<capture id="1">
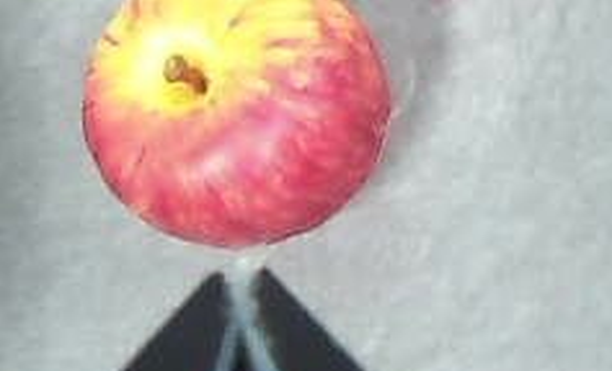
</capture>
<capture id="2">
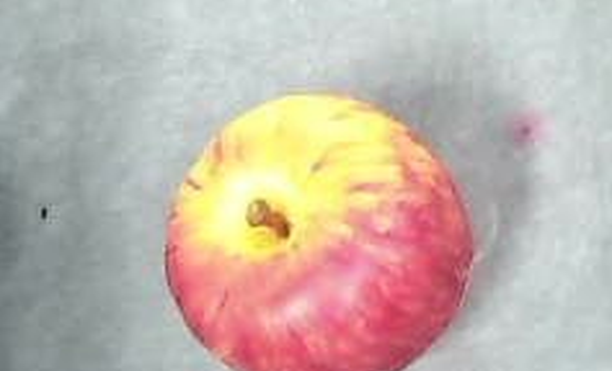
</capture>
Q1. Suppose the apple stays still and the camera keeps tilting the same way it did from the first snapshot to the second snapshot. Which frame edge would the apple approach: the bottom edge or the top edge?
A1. The bottom edge.

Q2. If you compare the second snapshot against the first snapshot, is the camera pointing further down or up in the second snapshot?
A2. Up.

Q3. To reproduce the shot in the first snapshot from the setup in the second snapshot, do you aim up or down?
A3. Down.

